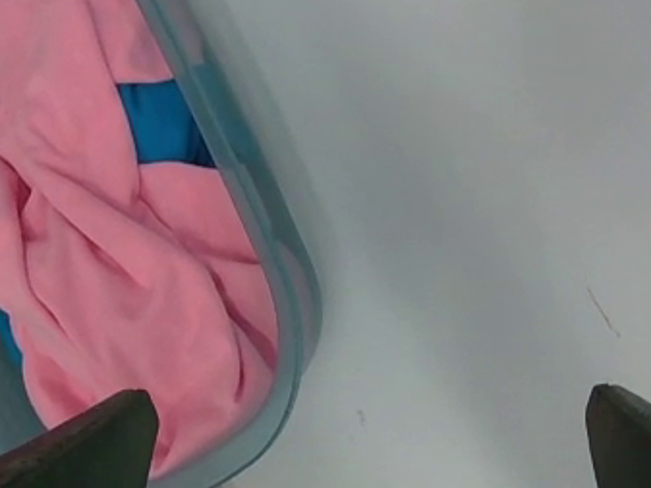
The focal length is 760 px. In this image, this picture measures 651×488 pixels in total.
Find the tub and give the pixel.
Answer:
(302, 301)

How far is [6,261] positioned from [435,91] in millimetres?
221

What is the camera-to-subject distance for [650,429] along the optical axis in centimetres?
11.3

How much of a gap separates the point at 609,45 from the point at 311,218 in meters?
0.164

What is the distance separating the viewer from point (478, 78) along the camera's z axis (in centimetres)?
34.3

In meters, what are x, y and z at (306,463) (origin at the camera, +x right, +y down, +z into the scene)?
(-0.011, 0.124, 0.417)

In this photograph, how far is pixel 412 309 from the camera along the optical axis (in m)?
0.372

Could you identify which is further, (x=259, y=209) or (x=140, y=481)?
(x=259, y=209)

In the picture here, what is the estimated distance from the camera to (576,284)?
0.330 metres

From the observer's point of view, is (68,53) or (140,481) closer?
(140,481)

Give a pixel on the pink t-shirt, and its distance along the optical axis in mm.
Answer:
(80, 232), 373 mm

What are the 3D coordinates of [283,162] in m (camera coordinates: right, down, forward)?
(-0.022, -0.041, 0.400)

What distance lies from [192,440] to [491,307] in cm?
15.9

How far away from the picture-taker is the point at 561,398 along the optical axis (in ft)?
1.112

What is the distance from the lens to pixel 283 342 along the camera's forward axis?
0.325 m

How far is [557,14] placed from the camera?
0.322 m

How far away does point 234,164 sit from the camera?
32.8cm

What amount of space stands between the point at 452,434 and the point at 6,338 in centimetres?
27.1

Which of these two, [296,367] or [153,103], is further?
[153,103]
